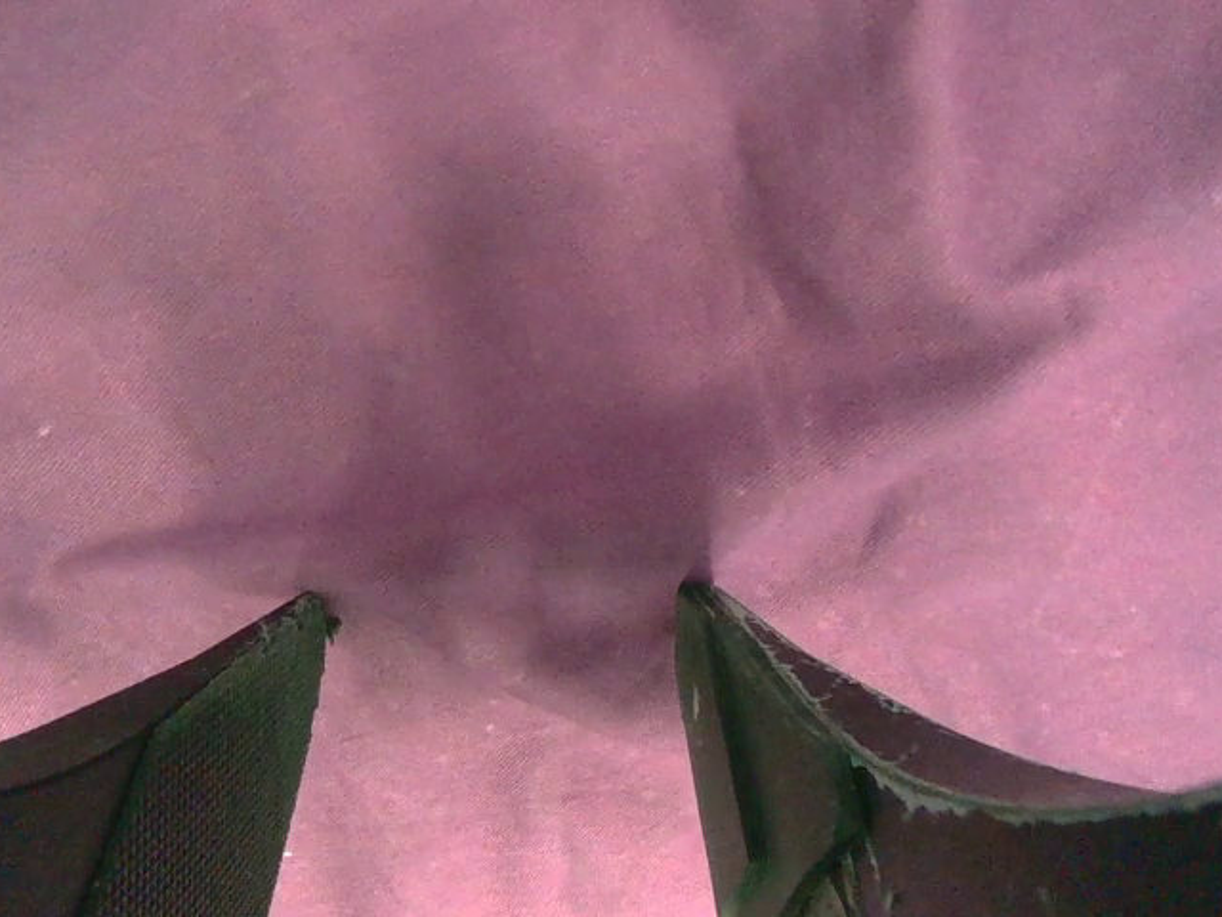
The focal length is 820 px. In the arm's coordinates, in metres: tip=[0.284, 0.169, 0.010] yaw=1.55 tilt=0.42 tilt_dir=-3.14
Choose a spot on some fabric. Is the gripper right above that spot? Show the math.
Fabric: pixel (472, 316)
Where the gripper would land: (511, 593)
Error right in the image ≈ -0.006 m
Error up in the image ≈ 0.051 m
Image right, in the arm's axes = (cos(yaw), sin(yaw)) = (cos(1.55), sin(1.55)) = (0.021, 1.000)
Image up, in the arm's axes = (-sin(yaw), cos(yaw)) = (-1.000, 0.021)
Move = error right * image right + error up * image up = -0.006 * (0.021, 1.000) + 0.051 * (-1.000, 0.021) = (-0.051, -0.005) m
Target = tip + move = (0.284, 0.169) + (-0.051, -0.005) = (0.233, 0.164) m
Distance to move = sqrt((-0.051)^2 + (-0.005)^2) = 0.051 m
Lined up (within 0.02 m)? 0.051 >= 0.02, so no
